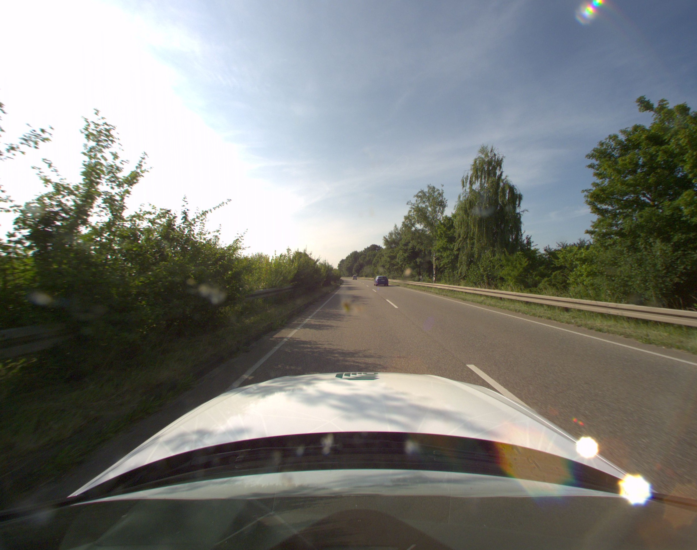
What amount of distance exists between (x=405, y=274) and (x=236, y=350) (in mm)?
41255

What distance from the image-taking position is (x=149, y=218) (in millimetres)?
4560

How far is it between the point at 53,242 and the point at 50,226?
295mm

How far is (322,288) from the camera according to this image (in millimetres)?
26694

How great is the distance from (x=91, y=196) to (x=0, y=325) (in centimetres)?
205

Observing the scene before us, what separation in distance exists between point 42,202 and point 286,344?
4.42 m

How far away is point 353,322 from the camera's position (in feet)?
27.8

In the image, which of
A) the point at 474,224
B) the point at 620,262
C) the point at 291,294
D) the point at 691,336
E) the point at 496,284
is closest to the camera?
the point at 691,336

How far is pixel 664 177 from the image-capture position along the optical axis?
9.22 metres

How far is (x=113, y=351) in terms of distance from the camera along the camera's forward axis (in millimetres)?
3764

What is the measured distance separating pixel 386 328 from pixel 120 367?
18.5 feet

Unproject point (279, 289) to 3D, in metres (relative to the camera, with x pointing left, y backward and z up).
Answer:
(3.49, -12.37, -0.76)

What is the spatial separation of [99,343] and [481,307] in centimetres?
1238

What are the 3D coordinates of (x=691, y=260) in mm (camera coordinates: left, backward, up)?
(-10557, -8151, 409)

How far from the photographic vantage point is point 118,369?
359 cm

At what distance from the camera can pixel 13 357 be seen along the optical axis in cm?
286

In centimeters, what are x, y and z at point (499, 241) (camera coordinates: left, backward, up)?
(-1123, -2002, 243)

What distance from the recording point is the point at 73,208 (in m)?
3.58

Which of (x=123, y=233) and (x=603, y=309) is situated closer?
(x=123, y=233)

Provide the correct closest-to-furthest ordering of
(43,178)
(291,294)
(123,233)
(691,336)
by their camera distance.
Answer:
(43,178)
(123,233)
(691,336)
(291,294)

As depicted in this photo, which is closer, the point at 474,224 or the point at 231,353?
the point at 231,353

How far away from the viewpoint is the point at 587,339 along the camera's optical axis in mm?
5933

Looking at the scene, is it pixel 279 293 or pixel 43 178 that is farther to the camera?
pixel 279 293
